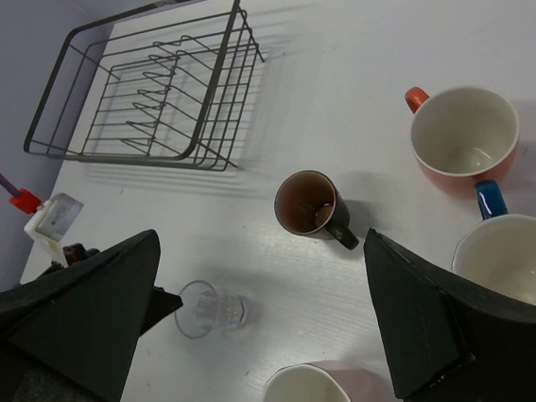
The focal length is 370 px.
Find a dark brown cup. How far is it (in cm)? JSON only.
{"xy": [310, 206], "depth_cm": 43.7}
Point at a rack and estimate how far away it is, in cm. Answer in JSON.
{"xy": [162, 90], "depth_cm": 68.1}
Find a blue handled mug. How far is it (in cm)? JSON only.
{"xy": [514, 253], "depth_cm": 28.5}
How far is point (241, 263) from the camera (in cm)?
48.7
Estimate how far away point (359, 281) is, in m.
0.406
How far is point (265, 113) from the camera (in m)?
0.545
